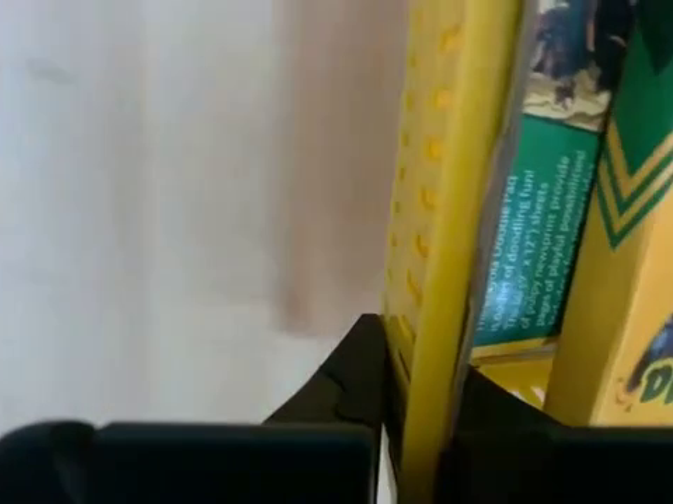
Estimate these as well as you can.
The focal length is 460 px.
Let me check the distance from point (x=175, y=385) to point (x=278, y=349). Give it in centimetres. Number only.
3.8
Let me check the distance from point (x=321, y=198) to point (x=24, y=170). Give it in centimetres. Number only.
9.2
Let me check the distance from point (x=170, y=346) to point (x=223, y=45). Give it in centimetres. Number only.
9.7
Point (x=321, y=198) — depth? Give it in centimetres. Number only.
14.3
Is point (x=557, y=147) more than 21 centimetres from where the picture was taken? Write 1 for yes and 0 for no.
0
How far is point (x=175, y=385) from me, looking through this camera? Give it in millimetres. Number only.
155
